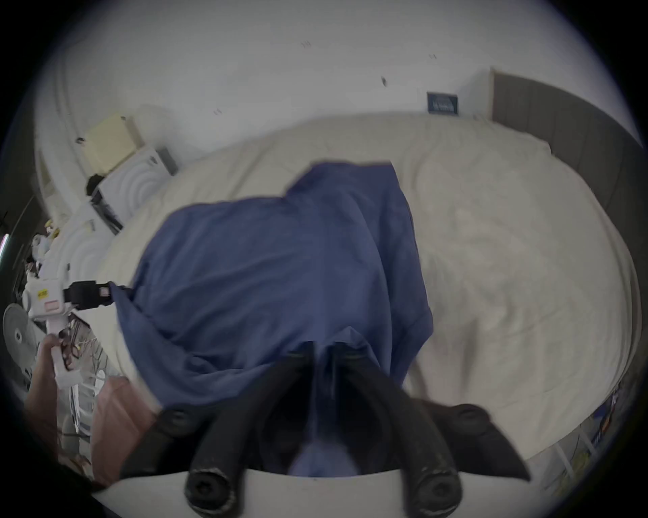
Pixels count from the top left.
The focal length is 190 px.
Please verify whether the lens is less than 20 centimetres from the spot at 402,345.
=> yes
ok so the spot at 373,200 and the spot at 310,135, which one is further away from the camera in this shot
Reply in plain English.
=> Of the two, the spot at 373,200 and the spot at 310,135, the farther is the spot at 310,135.
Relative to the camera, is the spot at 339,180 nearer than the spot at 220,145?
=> yes
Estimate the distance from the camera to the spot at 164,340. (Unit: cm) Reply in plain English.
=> Looking through the camera, the spot at 164,340 is about 17.3 centimetres away.
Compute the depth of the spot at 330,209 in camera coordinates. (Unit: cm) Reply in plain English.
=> From the lens, the spot at 330,209 is about 24.1 centimetres away.
